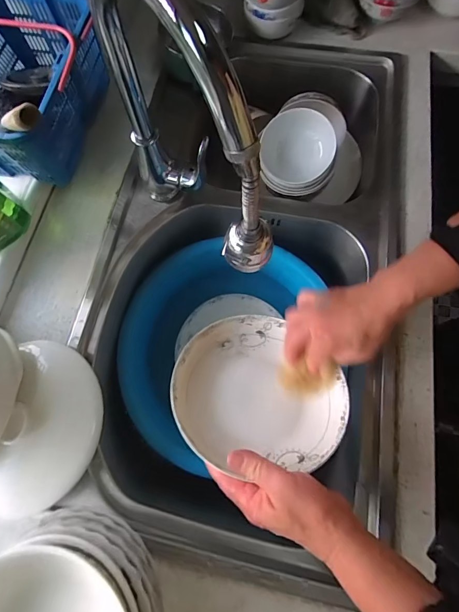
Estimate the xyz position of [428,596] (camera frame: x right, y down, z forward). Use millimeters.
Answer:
(150, 211, 341)

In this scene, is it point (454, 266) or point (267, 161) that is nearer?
point (454, 266)

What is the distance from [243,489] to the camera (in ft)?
1.304

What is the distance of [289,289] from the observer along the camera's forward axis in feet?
2.158

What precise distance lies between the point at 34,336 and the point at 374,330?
1.415ft

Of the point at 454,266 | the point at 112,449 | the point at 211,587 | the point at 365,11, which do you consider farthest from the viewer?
the point at 365,11

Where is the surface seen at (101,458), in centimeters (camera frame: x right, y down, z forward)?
(-15.6, 17.3, 49.6)

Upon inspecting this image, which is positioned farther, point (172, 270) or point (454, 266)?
point (172, 270)

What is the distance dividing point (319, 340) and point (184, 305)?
0.854 ft

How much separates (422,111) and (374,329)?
437 mm

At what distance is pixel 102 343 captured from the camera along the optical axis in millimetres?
531

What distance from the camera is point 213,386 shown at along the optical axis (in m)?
0.478

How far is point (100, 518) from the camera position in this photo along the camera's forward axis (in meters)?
0.415

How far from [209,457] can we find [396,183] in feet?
1.535

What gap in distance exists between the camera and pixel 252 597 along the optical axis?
18.30 inches

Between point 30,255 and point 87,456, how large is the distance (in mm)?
286

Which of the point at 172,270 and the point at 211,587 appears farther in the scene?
the point at 172,270

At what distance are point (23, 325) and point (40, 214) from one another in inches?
6.20

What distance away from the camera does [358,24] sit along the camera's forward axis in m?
0.598

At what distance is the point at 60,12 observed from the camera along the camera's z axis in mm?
458

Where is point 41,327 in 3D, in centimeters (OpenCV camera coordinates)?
(-25.9, 2.2, 52.3)

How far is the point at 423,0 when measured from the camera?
1.893 feet

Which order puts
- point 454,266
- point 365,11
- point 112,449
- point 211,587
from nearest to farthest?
point 454,266
point 211,587
point 112,449
point 365,11
